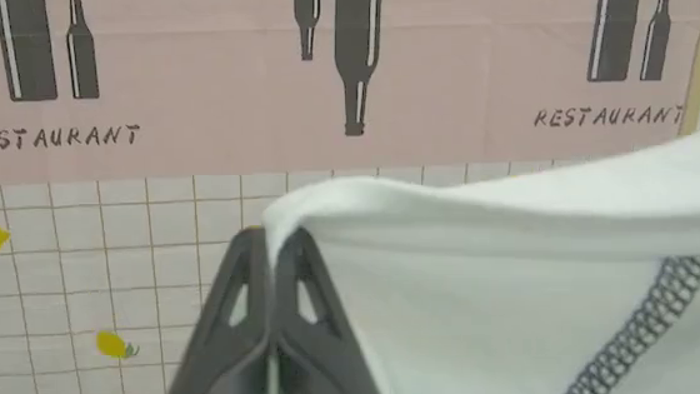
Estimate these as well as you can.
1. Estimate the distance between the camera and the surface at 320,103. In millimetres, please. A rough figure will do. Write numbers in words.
six hundred thirty-two millimetres
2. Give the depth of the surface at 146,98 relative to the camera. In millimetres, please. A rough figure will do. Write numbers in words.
five hundred eighty-four millimetres
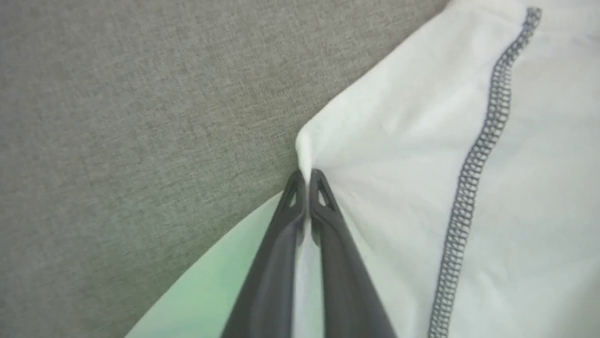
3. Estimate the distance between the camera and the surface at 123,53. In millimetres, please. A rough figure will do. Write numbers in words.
ninety-eight millimetres
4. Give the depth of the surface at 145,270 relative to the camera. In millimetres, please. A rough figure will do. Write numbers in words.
one hundred one millimetres
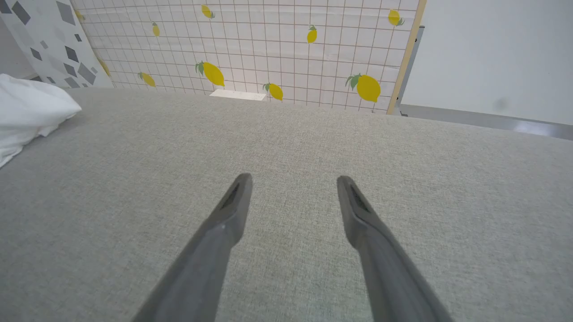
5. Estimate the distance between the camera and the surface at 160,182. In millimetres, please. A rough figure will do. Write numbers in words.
one hundred ninety-one millimetres
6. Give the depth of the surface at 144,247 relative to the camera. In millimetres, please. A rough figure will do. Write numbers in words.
one hundred forty-six millimetres
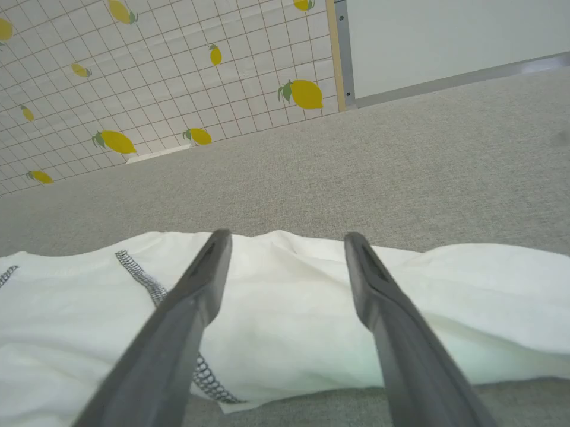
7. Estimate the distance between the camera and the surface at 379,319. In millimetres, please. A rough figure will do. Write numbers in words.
seventy-seven millimetres
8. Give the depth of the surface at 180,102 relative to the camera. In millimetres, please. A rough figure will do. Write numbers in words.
eight hundred millimetres
